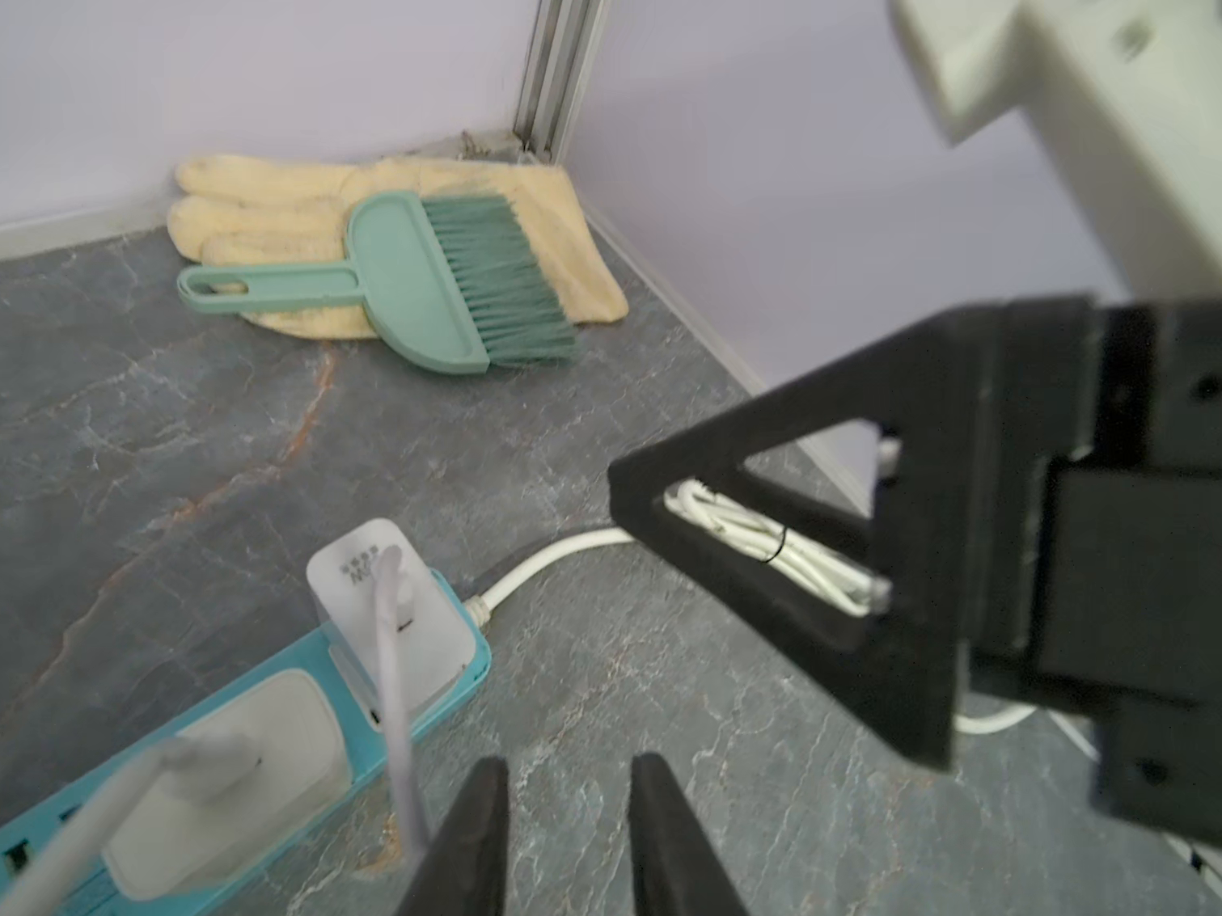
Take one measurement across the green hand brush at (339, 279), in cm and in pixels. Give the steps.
Real span ~ 19.9 cm
Endpoints: (181, 273), (551, 287)
Span in pixels = sqrt((551 - 181)**2 + (287 - 273)**2) = 370 px
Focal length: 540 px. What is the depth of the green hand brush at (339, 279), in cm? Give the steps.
Depth = focal length * real span / span in pixels = 540 * 19.9 / 370 = 29.0 cm
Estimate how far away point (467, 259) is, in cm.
33.3
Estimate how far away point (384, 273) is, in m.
0.30
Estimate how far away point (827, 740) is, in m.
0.26
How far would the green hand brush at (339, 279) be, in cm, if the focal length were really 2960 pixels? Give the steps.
Depth = focal length * real span / span in pixels = 2960 * 19.9 / 370 = 159.2 cm
